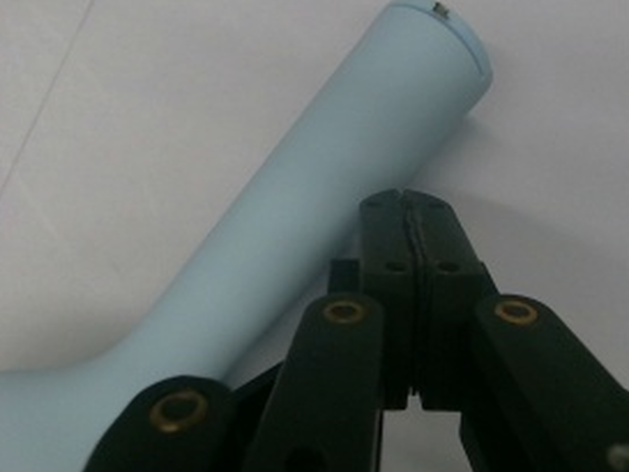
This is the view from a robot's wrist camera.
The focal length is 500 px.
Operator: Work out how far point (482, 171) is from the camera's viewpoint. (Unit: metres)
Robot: 0.124
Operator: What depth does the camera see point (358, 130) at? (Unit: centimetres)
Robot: 11.4
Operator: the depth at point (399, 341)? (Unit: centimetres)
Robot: 7.8
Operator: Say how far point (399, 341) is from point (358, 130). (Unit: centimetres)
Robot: 5.4
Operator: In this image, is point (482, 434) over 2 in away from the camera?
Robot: Yep.
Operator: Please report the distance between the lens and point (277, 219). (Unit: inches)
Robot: 4.6
